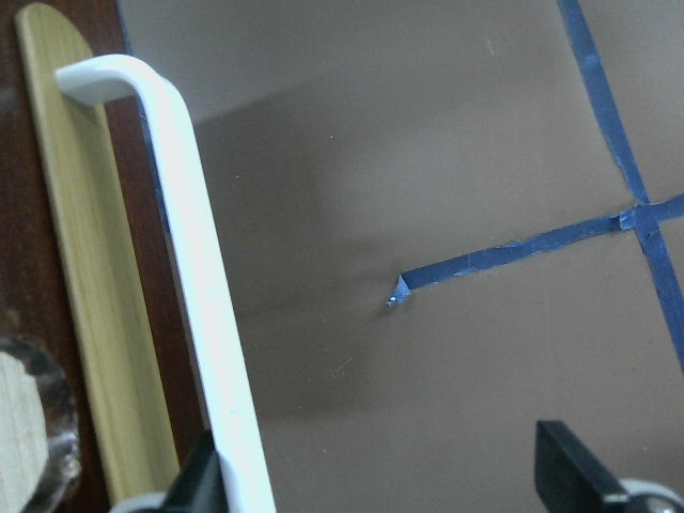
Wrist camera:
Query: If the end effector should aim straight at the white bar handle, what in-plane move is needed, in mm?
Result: 84 mm left and 113 mm up should do it.
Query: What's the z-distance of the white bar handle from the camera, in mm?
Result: 147 mm, roughly.
